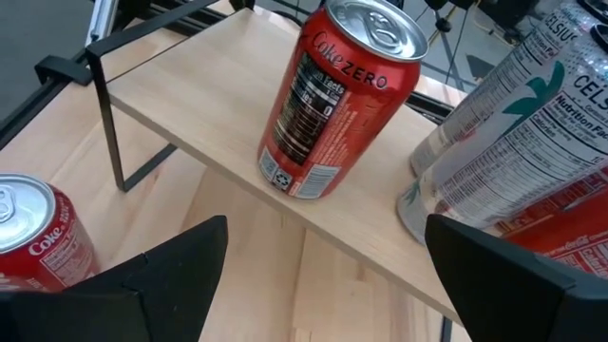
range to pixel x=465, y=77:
105.4 inches
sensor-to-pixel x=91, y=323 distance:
1.8 inches
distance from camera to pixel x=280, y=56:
12.4 inches
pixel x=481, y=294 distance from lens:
3.1 inches
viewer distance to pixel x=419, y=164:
10.8 inches
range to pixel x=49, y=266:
7.7 inches
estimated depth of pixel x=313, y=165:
7.3 inches
